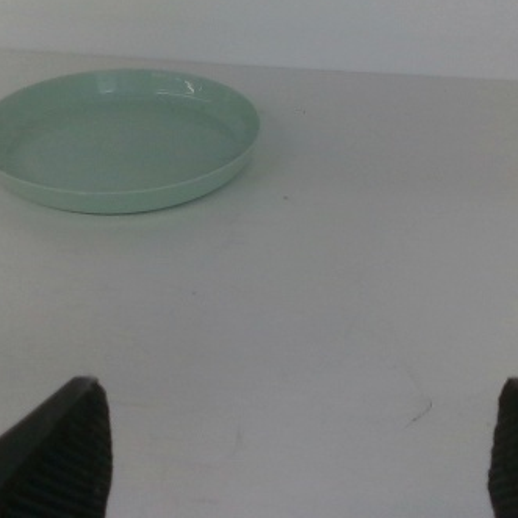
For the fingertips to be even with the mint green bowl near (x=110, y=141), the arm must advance 376 mm.
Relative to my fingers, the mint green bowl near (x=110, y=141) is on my left.
